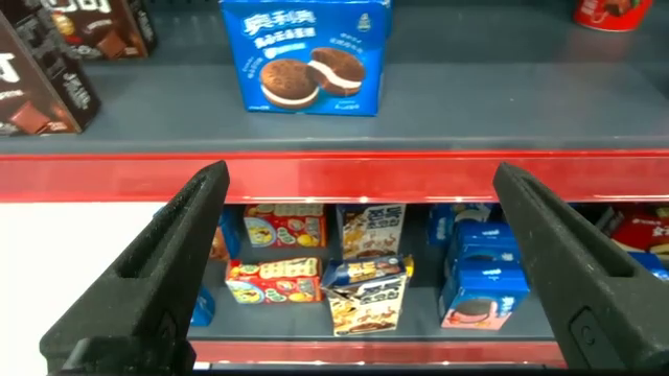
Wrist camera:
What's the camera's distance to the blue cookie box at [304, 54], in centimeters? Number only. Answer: 24.5
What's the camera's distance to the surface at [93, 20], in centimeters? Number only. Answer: 32.8
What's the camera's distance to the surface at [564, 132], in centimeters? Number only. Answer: 25.5
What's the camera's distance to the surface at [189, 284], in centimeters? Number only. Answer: 9.2
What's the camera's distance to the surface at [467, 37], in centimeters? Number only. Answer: 37.3
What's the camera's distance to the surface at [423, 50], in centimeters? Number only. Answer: 35.2
